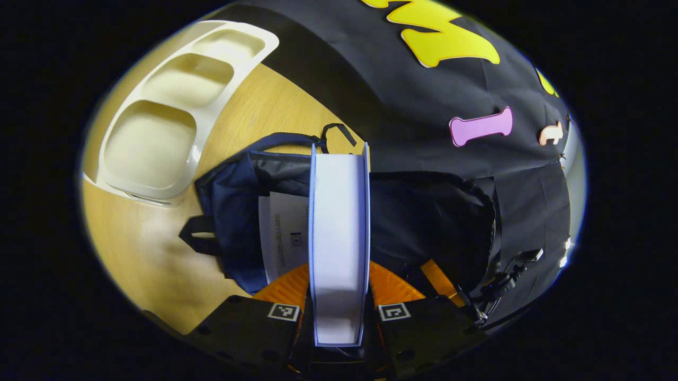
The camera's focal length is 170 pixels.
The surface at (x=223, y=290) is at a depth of 0.169 metres.
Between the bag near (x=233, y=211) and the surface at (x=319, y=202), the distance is 0.168 metres.
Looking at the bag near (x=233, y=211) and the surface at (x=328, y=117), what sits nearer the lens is the bag near (x=233, y=211).
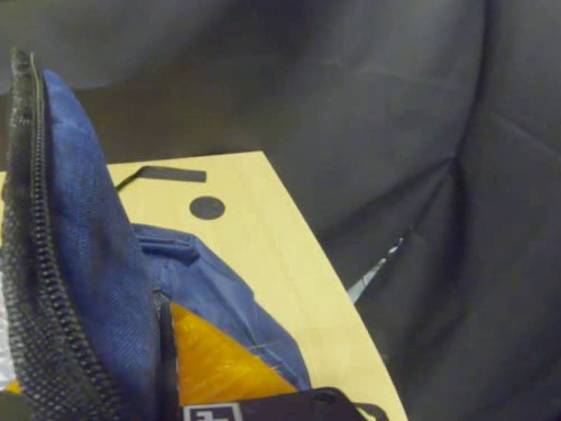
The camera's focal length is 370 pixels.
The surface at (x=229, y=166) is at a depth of 0.709 metres.
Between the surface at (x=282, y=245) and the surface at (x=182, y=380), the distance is 0.475 metres.
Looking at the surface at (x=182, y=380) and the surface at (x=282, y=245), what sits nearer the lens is the surface at (x=182, y=380).
